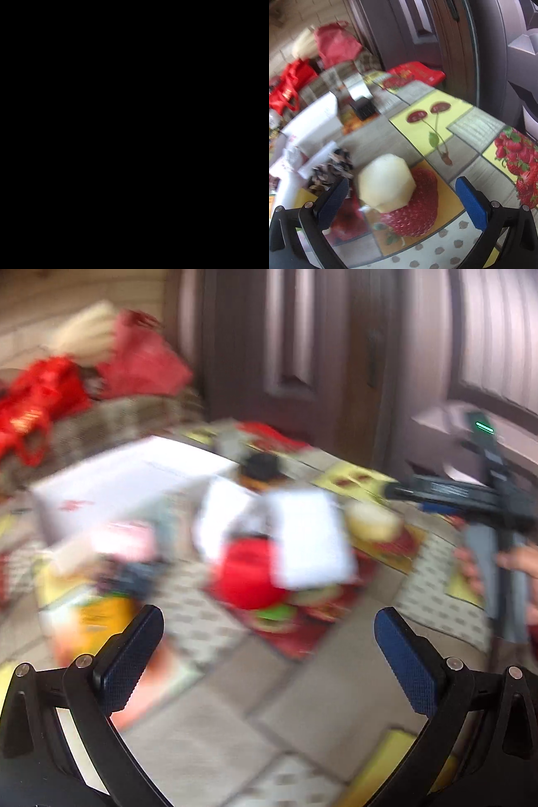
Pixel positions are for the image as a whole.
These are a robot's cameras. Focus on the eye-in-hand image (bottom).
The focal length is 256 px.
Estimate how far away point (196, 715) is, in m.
0.14
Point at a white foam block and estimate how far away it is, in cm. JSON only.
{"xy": [307, 544], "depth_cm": 18.4}
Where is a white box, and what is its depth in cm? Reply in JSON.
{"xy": [123, 484], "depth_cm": 38.9}
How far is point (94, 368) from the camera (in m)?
0.58
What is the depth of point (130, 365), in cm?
54.8
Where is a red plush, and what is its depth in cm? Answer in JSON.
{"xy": [247, 576], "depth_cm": 19.2}
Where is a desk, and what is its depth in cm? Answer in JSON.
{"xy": [206, 733], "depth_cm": 12.9}
